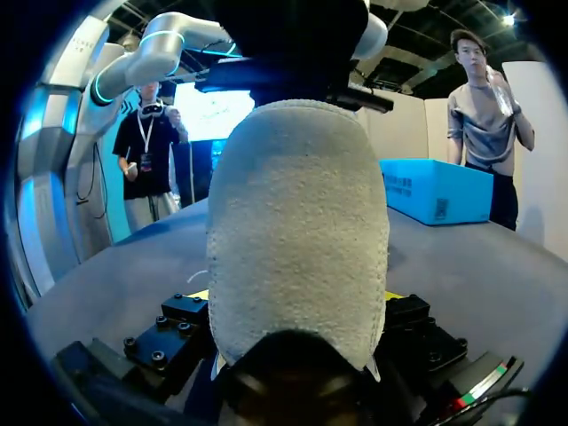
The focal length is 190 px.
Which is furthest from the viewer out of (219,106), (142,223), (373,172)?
(219,106)

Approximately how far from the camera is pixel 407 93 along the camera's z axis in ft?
12.618

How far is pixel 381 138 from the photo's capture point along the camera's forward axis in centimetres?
179.0

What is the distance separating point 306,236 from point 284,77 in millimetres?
94

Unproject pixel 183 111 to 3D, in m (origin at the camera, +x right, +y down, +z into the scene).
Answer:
(-1.080, -1.023, 1.326)

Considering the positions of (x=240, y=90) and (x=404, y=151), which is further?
(x=404, y=151)

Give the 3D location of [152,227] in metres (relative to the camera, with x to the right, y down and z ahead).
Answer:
(-0.331, 0.021, 0.335)

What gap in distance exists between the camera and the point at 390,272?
0.603 feet

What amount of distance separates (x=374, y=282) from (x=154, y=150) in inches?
50.15

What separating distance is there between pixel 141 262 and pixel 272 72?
0.273m

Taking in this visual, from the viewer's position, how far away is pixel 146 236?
283 mm

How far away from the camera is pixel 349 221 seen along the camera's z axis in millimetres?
54

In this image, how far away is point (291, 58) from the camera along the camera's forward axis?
0.256 feet

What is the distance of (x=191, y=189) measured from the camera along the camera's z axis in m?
1.651

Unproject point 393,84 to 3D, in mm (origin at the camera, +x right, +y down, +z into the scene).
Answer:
(2780, -3827, 3782)

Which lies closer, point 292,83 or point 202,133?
point 292,83

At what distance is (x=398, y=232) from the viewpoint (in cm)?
30.4

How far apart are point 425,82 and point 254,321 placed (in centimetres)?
576.7

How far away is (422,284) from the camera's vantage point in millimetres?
153

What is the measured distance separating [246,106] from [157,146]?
1048 millimetres

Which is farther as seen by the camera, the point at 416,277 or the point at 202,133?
the point at 202,133

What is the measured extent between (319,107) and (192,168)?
6.278 ft

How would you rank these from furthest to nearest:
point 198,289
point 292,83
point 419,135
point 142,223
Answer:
point 419,135 > point 142,223 > point 198,289 > point 292,83
